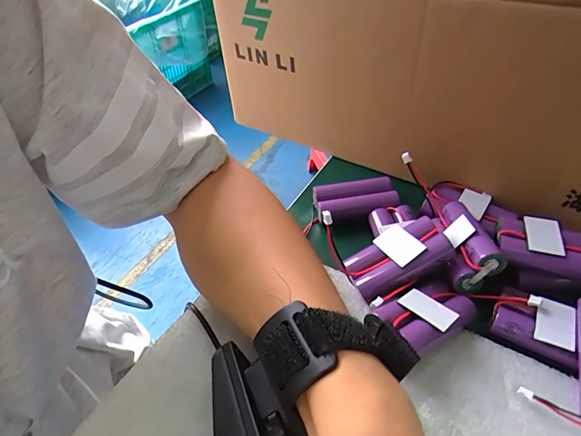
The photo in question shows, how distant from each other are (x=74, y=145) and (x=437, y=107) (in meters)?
0.377

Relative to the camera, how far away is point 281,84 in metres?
0.358

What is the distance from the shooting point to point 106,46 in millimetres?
214

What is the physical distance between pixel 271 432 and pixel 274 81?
292 millimetres

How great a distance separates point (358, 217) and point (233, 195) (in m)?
0.110

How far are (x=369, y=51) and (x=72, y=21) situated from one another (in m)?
0.213

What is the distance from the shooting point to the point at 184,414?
0.214 meters

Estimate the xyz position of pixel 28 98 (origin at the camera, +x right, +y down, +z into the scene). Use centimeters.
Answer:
(-12.9, -5.9, 19.2)

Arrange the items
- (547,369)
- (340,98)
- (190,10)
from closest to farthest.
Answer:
(547,369) < (340,98) < (190,10)

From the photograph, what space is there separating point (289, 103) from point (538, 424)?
0.300 metres

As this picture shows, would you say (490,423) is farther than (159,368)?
No

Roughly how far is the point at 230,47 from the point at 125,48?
15.6cm

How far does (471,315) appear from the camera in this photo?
0.808 feet

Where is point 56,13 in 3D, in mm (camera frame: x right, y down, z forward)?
(-108, -94, 179)

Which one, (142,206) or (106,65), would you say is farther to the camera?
(142,206)

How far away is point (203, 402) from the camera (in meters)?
0.217

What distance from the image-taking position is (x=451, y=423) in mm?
206

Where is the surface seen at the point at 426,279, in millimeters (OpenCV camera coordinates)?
(88, 40, 254)

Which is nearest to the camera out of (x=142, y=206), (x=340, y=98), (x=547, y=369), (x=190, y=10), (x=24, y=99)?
(x=24, y=99)

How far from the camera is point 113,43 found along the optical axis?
222 millimetres

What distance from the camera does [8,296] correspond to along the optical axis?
216 millimetres

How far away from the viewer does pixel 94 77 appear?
20.3 cm
